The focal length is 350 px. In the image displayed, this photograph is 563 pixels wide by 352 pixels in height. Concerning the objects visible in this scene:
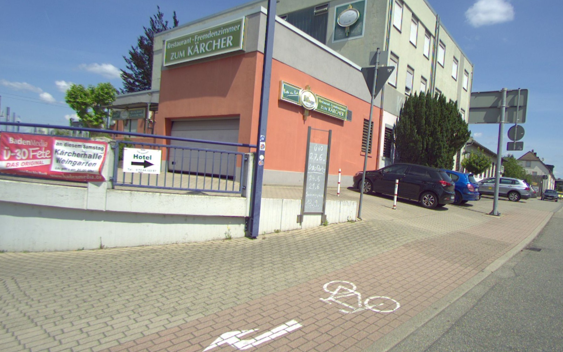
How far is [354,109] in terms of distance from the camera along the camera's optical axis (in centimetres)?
1548

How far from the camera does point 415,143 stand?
681 inches

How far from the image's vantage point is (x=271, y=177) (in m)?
11.6

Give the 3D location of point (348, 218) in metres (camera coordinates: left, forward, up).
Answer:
(-1.52, 7.82, -0.92)

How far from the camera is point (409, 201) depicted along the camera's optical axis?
517 inches

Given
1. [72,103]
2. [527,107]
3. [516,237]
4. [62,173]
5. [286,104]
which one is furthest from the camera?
[72,103]

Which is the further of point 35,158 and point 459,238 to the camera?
point 459,238

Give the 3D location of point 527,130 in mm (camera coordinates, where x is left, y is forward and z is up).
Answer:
(-9285, 12704, 1662)

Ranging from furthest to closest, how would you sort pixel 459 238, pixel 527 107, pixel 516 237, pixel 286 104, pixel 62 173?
pixel 527 107 > pixel 286 104 > pixel 516 237 > pixel 459 238 > pixel 62 173

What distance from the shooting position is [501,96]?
43.6ft

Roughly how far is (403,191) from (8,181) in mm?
11463

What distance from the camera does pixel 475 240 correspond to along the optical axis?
7.63 meters

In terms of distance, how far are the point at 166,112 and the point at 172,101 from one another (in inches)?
21.3

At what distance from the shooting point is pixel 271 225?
271 inches

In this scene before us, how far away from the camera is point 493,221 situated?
1087 centimetres

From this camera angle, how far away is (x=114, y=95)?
2941 centimetres

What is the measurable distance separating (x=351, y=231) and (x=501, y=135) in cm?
959

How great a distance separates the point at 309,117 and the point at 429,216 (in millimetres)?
5434

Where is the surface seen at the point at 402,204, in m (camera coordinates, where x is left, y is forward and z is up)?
(-4.20, 11.84, -0.97)

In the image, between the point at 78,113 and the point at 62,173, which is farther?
the point at 78,113

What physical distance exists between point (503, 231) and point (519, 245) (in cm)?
180

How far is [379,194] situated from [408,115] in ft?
17.5

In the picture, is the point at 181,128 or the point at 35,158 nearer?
the point at 35,158
